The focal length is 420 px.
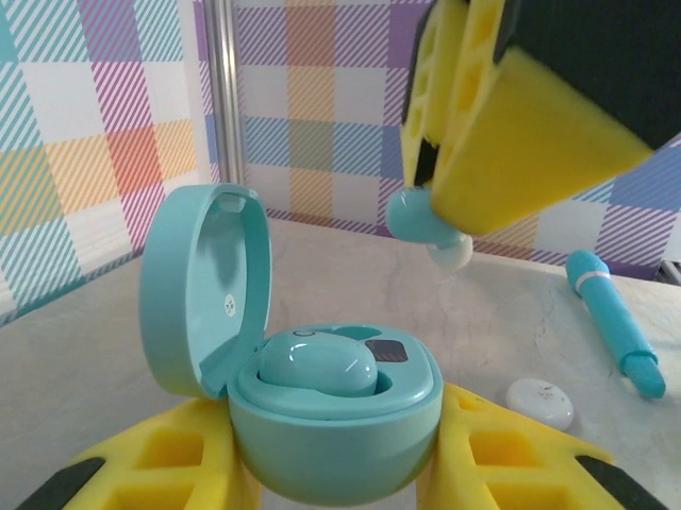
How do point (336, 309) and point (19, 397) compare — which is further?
point (336, 309)

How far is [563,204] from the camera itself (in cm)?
63.4

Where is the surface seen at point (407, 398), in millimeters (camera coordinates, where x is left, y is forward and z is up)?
(-11, 63, -22)

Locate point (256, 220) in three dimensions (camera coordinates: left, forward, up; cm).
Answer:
(1.9, 10.1, 0.9)

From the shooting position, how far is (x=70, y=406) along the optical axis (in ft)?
1.116

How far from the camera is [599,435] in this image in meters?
0.322

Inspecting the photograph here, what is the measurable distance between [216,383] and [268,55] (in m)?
0.746

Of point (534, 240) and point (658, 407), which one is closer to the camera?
point (658, 407)

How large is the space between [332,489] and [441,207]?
6.4 cm

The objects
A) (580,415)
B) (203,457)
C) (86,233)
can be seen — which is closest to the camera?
(203,457)

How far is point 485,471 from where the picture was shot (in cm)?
5.7

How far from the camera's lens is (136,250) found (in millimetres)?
634

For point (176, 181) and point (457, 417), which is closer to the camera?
point (457, 417)

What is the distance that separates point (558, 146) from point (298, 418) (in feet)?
0.220

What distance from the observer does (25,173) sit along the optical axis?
0.469m

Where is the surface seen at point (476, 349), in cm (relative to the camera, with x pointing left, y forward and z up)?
(-14.2, 41.8, -9.3)

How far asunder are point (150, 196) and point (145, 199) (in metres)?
0.011

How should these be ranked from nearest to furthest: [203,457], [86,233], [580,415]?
[203,457], [580,415], [86,233]

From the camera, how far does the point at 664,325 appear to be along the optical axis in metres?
0.458

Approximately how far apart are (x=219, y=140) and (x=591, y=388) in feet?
2.270

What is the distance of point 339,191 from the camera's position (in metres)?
0.768

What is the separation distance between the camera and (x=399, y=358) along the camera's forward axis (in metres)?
0.081
